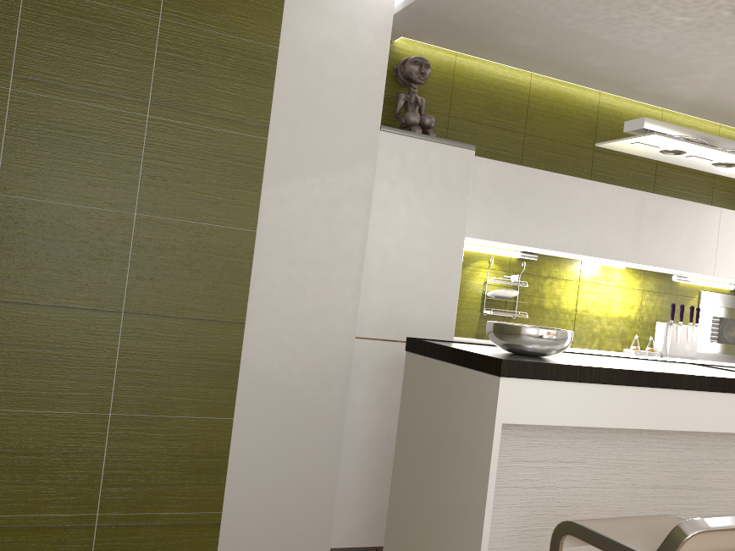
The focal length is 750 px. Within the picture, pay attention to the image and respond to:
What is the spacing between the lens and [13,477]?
2995mm

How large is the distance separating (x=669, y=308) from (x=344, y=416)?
101 inches

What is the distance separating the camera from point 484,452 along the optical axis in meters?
2.32

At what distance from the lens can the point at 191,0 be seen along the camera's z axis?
3209 mm

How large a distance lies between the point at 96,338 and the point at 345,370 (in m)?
1.11

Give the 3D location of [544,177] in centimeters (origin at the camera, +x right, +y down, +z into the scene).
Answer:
(98, -54, 412)

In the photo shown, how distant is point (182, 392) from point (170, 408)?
82 mm

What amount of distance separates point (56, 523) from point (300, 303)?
1.35 m

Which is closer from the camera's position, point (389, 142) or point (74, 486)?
point (74, 486)

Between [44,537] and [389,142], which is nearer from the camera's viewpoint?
[44,537]

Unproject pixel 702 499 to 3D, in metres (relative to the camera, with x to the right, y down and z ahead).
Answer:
(1.31, 0.88, 2.92)

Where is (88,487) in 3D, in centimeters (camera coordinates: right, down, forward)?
(-115, 87, 311)

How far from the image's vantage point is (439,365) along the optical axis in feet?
8.68

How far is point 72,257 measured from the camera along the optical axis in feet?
10.0

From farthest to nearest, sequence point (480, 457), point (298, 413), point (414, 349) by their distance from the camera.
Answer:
point (298, 413) > point (414, 349) > point (480, 457)

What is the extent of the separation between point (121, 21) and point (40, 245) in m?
0.97

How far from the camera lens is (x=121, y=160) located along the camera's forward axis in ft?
10.2

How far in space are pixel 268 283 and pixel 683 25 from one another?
7.33 feet

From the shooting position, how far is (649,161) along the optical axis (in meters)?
4.84

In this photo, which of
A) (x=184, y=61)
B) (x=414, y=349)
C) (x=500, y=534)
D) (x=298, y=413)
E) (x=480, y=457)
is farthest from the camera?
(x=298, y=413)

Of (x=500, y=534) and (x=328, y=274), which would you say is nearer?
(x=500, y=534)

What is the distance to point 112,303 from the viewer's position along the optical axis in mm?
3121

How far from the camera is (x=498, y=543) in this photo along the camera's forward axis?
8.37 ft
